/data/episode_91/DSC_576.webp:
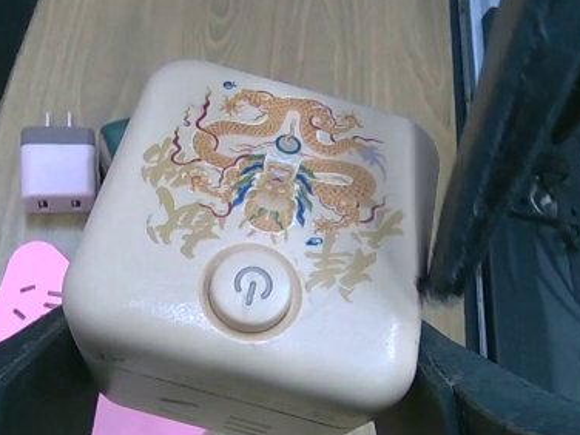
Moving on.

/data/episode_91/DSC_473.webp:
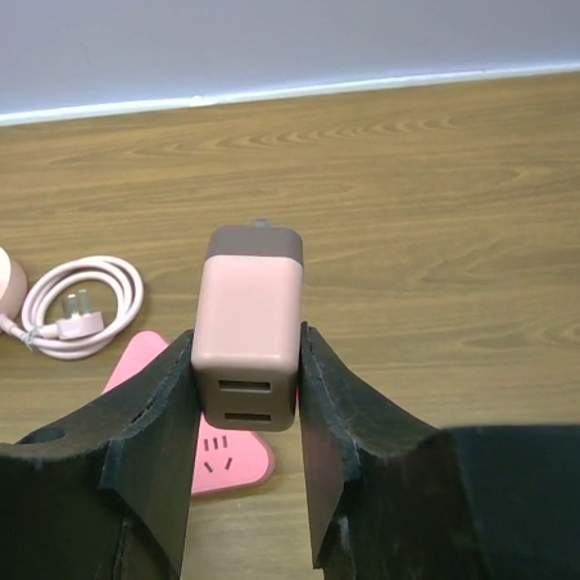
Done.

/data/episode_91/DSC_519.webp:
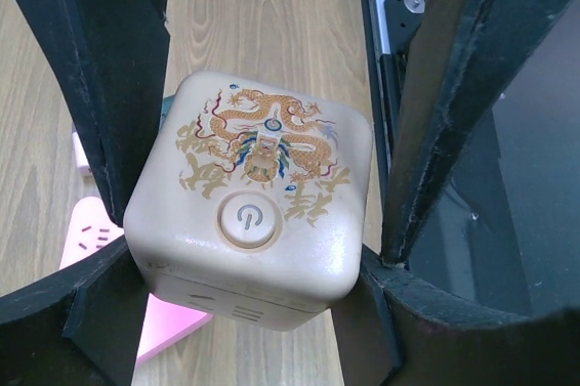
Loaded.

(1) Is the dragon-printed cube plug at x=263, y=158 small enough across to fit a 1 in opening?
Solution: no
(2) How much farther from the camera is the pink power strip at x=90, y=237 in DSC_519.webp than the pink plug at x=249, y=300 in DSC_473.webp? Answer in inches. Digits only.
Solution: 6.9
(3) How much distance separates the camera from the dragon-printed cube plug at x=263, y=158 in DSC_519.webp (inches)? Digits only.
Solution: 4.0
